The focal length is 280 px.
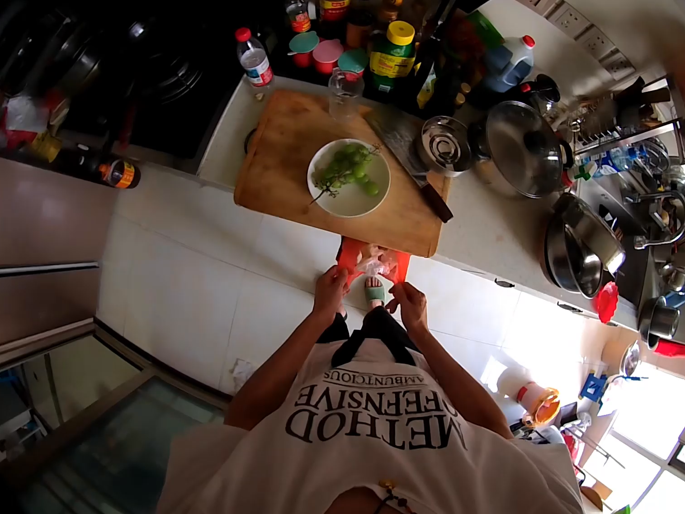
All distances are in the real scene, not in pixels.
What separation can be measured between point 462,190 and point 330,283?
0.409 m

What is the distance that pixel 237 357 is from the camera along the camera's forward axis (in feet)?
4.548

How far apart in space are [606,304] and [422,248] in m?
0.806

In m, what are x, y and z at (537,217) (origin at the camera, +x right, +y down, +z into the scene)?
(0.539, -0.106, 0.626)

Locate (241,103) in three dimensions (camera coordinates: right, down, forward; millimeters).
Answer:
(-272, -403, 620)

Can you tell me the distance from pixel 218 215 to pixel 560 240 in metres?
1.597

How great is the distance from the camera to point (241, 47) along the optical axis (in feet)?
1.447

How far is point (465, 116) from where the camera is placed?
0.707 meters

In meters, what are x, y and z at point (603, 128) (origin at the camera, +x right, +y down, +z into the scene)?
(0.675, -0.330, 0.416)

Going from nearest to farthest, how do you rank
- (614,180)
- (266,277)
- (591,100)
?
(591,100)
(614,180)
(266,277)

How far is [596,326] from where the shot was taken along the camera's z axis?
1546mm

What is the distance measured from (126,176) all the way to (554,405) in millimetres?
3055

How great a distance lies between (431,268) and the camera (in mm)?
1497

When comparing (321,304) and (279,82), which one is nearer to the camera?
(321,304)

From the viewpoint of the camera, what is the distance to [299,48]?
0.542 m

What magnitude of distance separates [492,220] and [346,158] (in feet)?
1.379

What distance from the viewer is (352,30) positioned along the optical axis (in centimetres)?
49.3

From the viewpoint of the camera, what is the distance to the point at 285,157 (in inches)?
23.73

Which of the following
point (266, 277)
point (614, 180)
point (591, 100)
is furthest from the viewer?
point (266, 277)

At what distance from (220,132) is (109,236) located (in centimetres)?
162.4

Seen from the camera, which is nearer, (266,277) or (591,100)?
(591,100)

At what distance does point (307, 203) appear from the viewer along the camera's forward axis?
0.608 m
